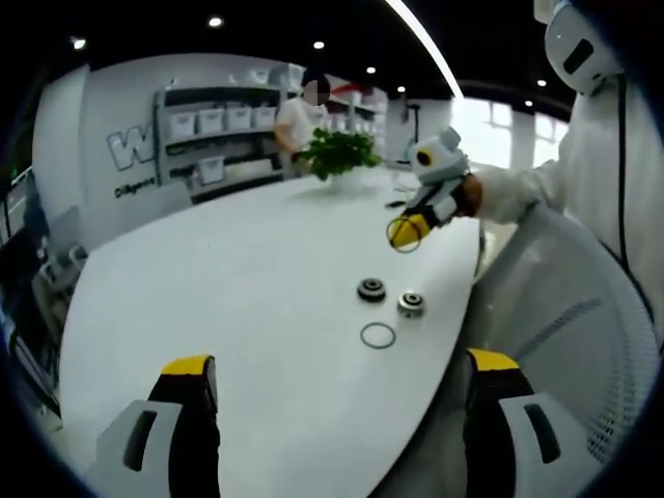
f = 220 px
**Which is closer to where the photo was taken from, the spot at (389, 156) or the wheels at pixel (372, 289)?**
wheels at pixel (372, 289)

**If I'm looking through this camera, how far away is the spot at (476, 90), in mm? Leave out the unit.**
3248

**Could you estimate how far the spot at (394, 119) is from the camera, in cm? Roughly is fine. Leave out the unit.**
462

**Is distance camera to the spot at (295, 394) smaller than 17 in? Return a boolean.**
true

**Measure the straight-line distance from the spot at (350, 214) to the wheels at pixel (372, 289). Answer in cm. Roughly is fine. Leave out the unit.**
42

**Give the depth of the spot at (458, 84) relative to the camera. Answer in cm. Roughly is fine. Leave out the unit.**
317

